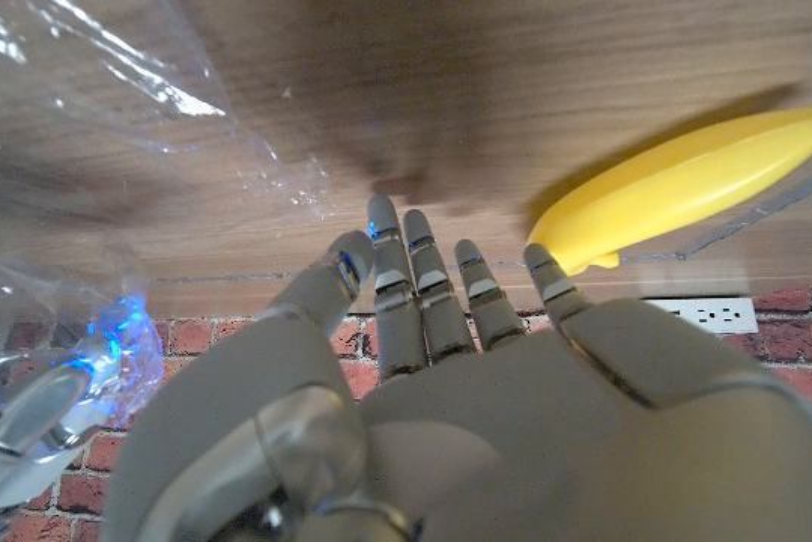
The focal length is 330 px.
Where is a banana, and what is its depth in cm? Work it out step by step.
Location: (680, 172)
Edges: (661, 145), (699, 221)
Size in pixels = sqrt((699 - 661)^2 + (221 - 145)^2) = 85 px
Real size ≈ 3.5 cm
Distance from the camera = focal length * real size / size in pixels = 330 * 3.5 / 85 = 13.6 cm
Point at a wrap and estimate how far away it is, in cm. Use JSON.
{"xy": [77, 91], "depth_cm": 11.5}
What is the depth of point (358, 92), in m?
0.118
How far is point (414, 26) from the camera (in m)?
0.095
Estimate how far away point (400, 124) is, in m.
0.133
